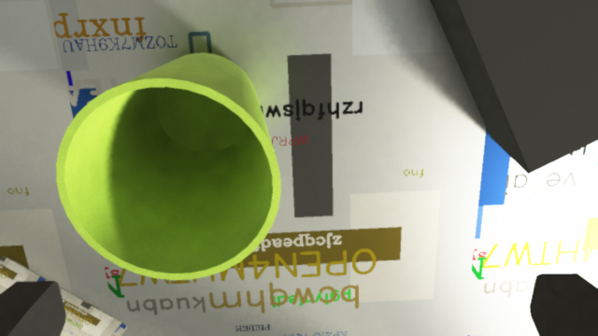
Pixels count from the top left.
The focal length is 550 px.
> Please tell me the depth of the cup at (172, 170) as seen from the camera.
28 centimeters.
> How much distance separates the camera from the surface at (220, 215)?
24 centimeters.
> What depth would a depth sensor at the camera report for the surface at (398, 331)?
36 centimeters.
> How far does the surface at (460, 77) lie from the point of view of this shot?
29 centimeters.
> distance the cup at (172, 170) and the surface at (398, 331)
18 centimeters.
